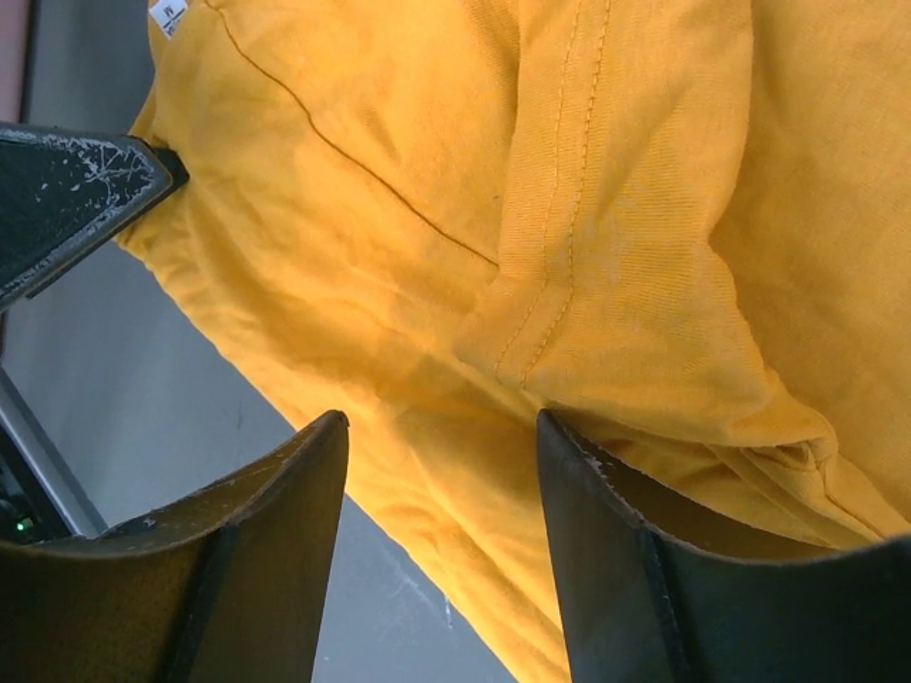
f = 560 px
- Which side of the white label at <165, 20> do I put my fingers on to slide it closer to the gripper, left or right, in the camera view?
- left
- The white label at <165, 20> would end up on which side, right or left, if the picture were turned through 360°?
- left
